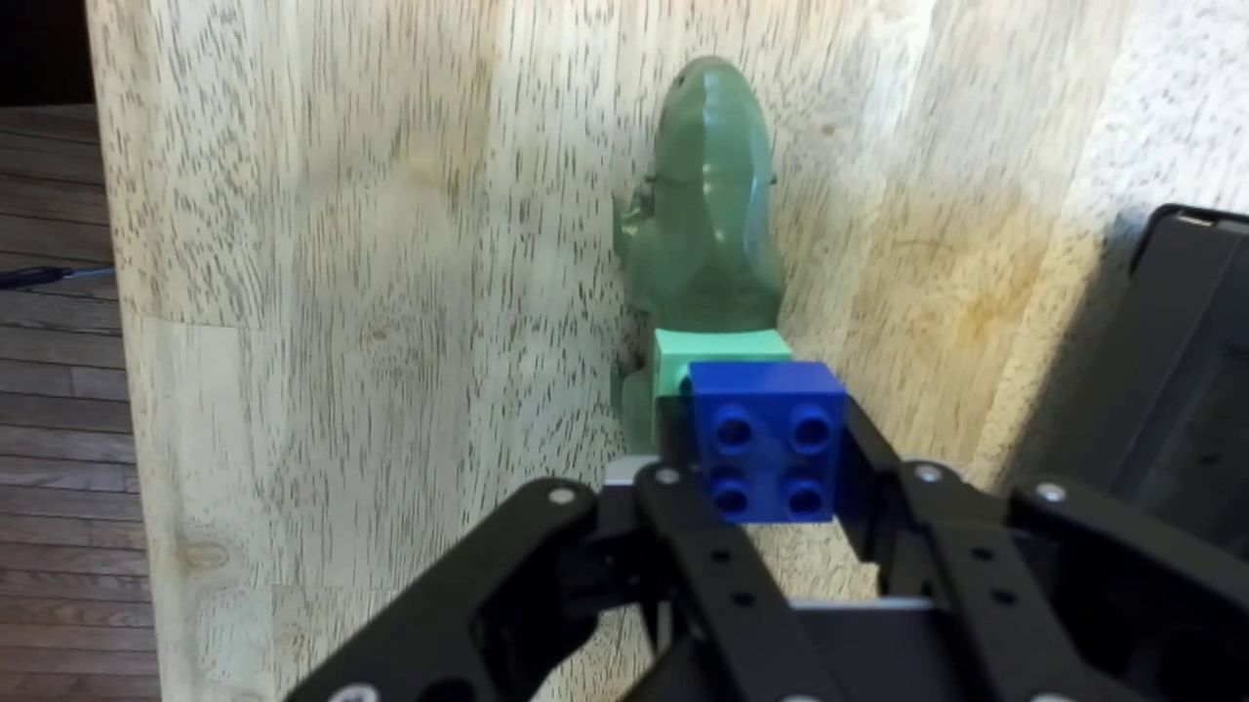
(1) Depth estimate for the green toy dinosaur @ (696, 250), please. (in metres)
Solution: Approximately 0.183 metres.
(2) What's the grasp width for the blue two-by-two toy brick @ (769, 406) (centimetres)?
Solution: About 3.0 centimetres across.
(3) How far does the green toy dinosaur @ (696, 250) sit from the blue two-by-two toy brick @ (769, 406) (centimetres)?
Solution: Best guess: 5.2 centimetres.
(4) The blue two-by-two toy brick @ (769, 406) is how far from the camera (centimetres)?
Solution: It's roughly 14.8 centimetres from the lens.
